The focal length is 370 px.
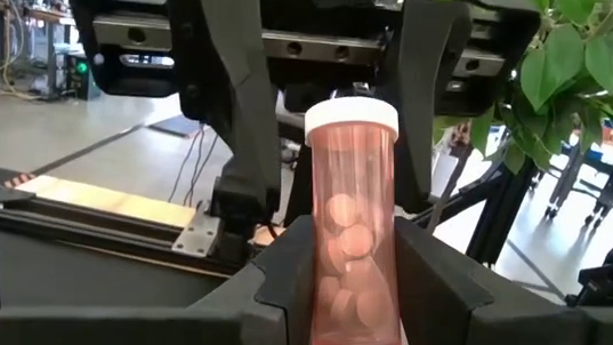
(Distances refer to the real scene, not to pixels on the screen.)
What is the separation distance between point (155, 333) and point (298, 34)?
0.461 feet

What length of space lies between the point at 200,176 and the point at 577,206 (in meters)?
4.204

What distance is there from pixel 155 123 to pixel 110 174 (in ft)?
5.234

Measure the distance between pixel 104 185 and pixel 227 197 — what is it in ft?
7.930

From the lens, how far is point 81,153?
297.1cm

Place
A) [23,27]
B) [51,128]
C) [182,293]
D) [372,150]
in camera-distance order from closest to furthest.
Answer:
1. [372,150]
2. [182,293]
3. [51,128]
4. [23,27]

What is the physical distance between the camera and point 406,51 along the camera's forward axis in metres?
0.133

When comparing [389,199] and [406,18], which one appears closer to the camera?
[389,199]

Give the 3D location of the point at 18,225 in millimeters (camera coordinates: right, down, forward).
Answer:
(-402, 74, 520)

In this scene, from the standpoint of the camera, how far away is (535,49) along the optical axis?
9.39 inches

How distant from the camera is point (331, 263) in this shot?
0.092 meters

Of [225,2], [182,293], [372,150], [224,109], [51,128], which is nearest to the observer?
[372,150]

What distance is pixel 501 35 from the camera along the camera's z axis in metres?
0.165

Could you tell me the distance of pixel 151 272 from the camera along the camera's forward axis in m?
0.505

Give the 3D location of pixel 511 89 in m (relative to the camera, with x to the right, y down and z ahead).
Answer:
(0.156, -0.063, 0.276)

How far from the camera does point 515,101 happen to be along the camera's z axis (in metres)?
0.277

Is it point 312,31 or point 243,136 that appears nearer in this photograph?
point 243,136

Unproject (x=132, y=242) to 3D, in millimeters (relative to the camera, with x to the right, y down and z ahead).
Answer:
(-249, 101, 534)

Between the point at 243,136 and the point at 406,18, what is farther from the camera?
the point at 406,18

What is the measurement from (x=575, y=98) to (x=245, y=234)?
1.399 feet

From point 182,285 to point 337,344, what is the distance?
457mm

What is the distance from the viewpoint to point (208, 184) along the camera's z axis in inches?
119.23

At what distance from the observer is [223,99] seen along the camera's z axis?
0.146m
